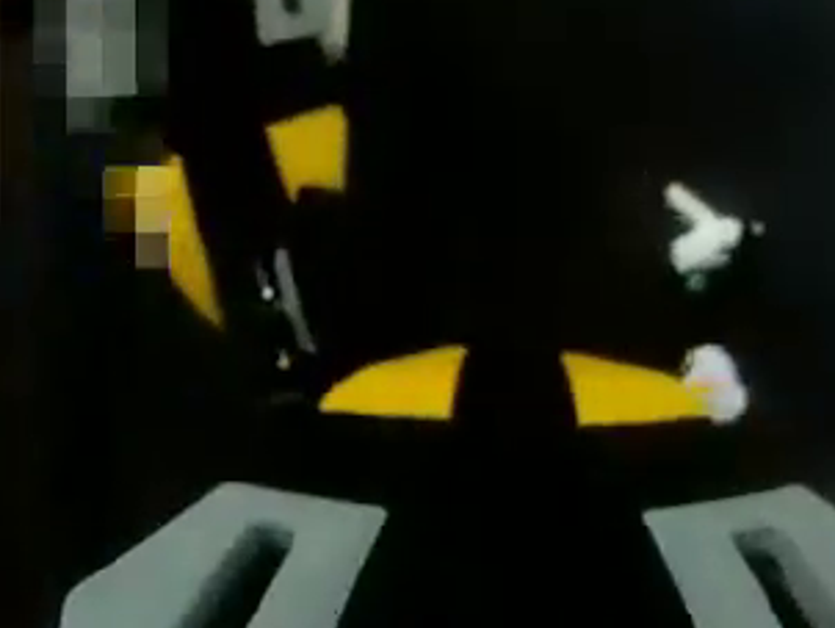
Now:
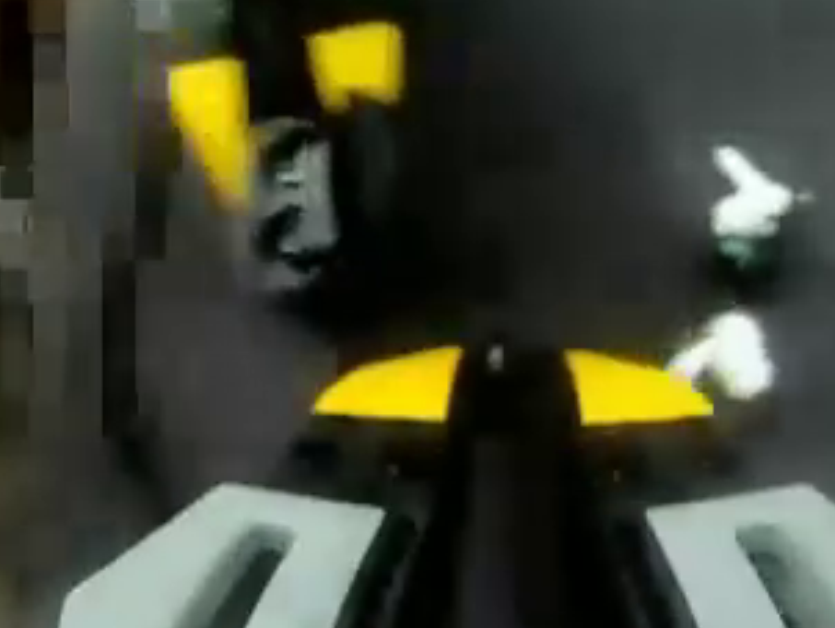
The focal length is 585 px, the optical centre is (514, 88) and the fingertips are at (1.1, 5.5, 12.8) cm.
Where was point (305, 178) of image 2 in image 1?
[282, 288]
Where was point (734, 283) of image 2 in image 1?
[699, 310]
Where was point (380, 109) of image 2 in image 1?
[336, 198]
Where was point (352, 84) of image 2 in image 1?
[311, 176]
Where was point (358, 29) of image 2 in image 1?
[311, 115]
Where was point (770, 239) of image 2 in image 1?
[727, 270]
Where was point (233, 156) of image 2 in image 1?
[195, 259]
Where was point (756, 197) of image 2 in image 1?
[709, 232]
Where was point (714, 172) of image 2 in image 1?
[667, 211]
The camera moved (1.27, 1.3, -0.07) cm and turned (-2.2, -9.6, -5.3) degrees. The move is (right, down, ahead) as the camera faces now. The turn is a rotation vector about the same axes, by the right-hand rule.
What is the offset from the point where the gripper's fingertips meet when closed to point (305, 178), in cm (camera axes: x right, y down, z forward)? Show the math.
Match in image 1: (282, 288)
Lens distortion: too large to triangulate
Estimated depth ≈ 13.4 cm
Right of the camera ≈ -5.1 cm
Down from the camera ≈ 2.2 cm
From the fingertips = (right, down, depth) − fingertips = (-5.1, 2.2, 13.4) − (1.1, 5.5, 12.8) = (-6.2, -3.3, 0.6) cm
Between the fingers? no
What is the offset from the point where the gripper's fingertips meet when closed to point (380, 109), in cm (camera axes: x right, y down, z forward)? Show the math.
Match in image 1: (336, 198)
Lens distortion: too large to triangulate
Estimated depth ≈ 14.1 cm
Right of the camera = (x − centre x) × depth / focal length = (380 − 514) × 14.1 / 585 = -3.2 cm
Down from the camera = (y − centre y) × depth / focal length = (109 − 88) × 14.1 / 585 = 0.5 cm
From the fingertips = (right, down, depth) − fingertips = (-3.2, 0.5, 14.1) − (1.1, 5.5, 12.8) = (-4.3, -5.0, 1.3) cm
Between the fingers? no
